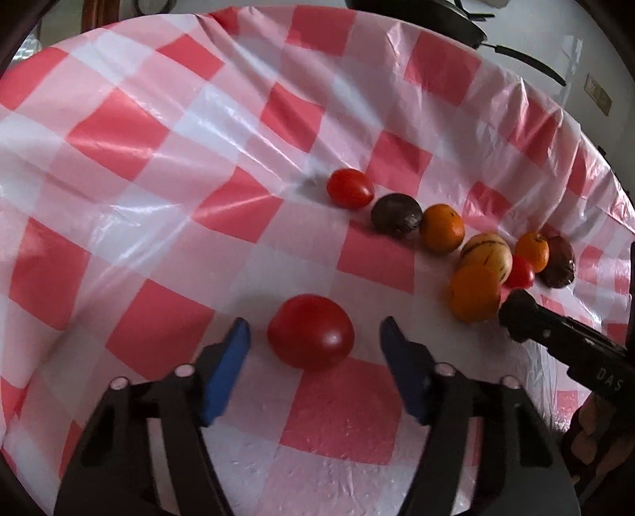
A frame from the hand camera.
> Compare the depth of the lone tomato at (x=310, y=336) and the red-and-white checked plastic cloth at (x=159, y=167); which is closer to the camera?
the lone tomato
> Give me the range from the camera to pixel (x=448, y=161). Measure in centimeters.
~20.2 centimetres
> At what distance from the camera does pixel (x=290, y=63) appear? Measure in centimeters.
~16.8 centimetres
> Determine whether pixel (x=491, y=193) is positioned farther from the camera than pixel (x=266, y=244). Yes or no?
yes
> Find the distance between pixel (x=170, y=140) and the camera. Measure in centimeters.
~12.3 centimetres
